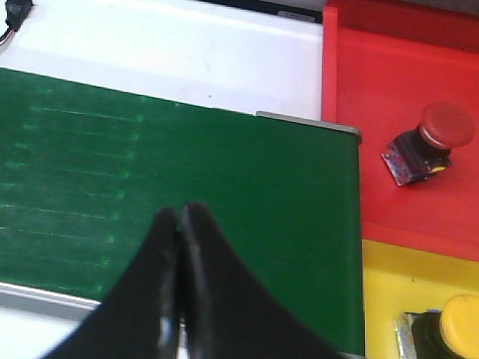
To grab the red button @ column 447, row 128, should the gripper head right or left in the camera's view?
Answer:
right
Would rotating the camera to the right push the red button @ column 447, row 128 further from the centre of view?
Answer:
no
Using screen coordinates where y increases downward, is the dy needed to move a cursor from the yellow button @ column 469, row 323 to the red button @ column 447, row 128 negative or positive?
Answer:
negative
